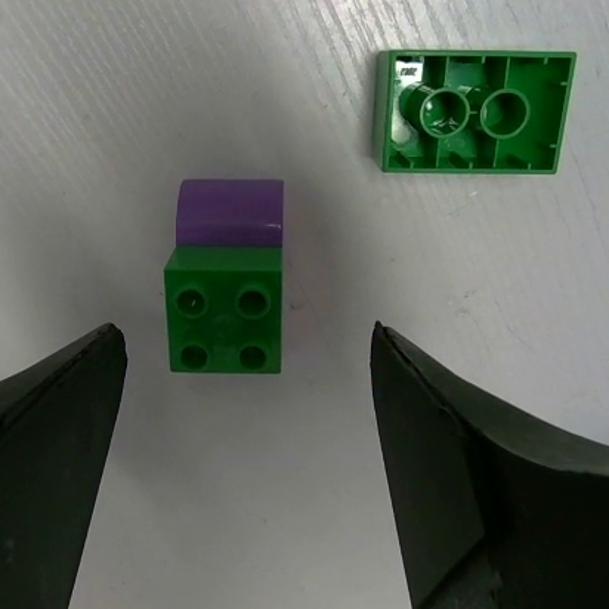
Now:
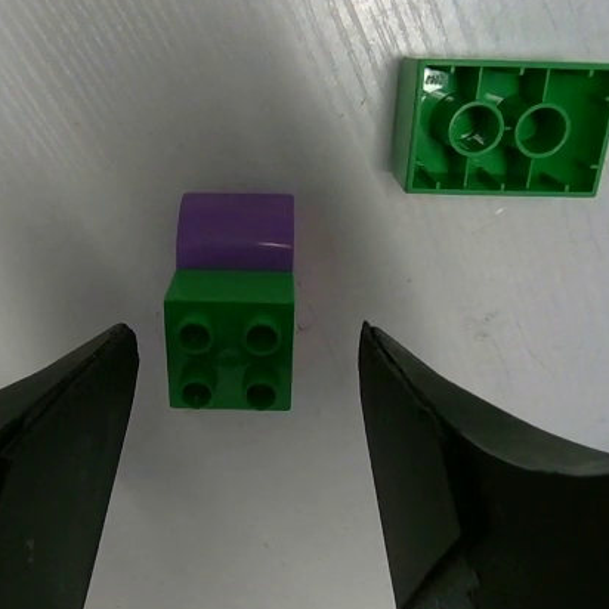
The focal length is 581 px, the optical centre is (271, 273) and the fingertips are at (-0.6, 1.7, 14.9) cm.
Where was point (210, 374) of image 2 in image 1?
[206, 337]
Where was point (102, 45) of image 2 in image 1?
[108, 45]
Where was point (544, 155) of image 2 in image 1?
[508, 136]
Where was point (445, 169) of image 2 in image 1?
[421, 153]
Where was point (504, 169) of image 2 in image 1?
[475, 152]
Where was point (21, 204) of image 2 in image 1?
[34, 192]
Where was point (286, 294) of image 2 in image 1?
[274, 264]
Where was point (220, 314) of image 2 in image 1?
[215, 281]
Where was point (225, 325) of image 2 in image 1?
[219, 291]
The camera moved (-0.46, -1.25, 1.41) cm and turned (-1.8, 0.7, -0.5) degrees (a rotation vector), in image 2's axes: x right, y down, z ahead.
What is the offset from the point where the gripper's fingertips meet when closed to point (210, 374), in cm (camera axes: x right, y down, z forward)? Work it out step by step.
Same point in image 1: (206, 337)
Lens distortion: small
Corrected for the turn = (206, 337) rotated by (1.8, -0.7, 0.5) degrees = (199, 318)
Parallax in y = 318 − 374 = -56 px
Pixels from centre = 318 − 273 = 45 px
Depth = (focal length × move down − pixels from centre × move ahead) / parallax = (581 × (-1.25) − 45 × 1.41) / (-56) = (-726.25 − 63.45) / (-56) = -789.7 / (-56) = 14.1 cm
Right of the camera = (x − centre x) × depth / focal length = (210 − 271) × 14.1 / 581 = -1.5 cm
Down from the camera = (y − centre y) × depth / focal length = (374 − 273) × 14.1 / 581 = 2.5 cm
From the fingertips = (right, down, depth) − fingertips = (-1.5, 2.5, 14.1) − (-0.6, 1.7, 14.9) = (-0.9, 0.8, -0.8) cm
Between the fingers? yes
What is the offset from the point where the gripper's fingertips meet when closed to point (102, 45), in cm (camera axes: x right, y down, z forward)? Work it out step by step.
Same point in image 1: (108, 45)
Lens distortion: small
Corrected for the turn = (108, 45) rotated by (1.8, -0.7, 0.5) degrees = (100, 21)
Parallax in y = 21 − 45 = -24 px
Pixels from centre = 21 − 273 = -252 px
Depth = (focal length × move down − pixels from centre × move ahead) / parallax = (581 × (-1.25) − (-252) × 1.41) / (-24) = (-726.25 − (-355.32)) / (-24) = -370.93 / (-24) = 15.5 cm
Right of the camera = (x − centre x) × depth / focal length = (102 − 271) × 15.5 / 581 = -4.5 cm
Down from the camera = (y − centre y) × depth / focal length = (45 − 273) × 15.5 / 581 = -6.1 cm
From the fingertips = (right, down, depth) − fingertips = (-4.5, -6.1, 15.5) − (-0.6, 1.7, 14.9) = (-3.9, -7.8, 0.6) cm
Between the fingers? no
